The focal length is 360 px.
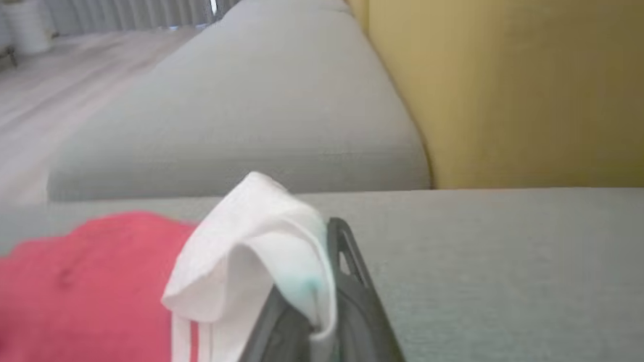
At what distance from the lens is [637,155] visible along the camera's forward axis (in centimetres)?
40.3

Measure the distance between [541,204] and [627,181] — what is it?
211 millimetres

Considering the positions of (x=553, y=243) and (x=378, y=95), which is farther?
(x=378, y=95)

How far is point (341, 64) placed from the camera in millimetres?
733

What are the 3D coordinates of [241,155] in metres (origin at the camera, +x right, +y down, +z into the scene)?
(-0.107, -0.034, 0.479)

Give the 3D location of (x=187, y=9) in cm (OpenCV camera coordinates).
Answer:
(-122.9, -156.7, 333.2)

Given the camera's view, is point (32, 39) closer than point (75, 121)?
No

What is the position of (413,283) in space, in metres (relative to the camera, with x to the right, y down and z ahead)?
(0.058, 0.064, 0.221)

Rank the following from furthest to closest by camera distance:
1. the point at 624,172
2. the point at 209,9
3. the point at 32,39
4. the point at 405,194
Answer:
1. the point at 209,9
2. the point at 32,39
3. the point at 624,172
4. the point at 405,194

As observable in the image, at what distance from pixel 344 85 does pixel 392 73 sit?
0.254 m

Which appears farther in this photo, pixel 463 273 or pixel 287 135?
pixel 287 135

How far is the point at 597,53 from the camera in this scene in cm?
34.6

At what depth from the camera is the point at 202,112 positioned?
0.542m

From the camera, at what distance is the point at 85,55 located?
104.50 inches

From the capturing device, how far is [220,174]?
47.8 centimetres

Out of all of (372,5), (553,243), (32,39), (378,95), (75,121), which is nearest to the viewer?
(553,243)

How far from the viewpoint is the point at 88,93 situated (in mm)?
1856

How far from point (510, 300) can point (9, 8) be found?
3602mm

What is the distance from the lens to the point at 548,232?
26.6cm

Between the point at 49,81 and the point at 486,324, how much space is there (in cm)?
263.0

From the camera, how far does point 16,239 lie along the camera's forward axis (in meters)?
0.286

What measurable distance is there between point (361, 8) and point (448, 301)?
1464 millimetres

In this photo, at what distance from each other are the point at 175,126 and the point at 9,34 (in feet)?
9.677
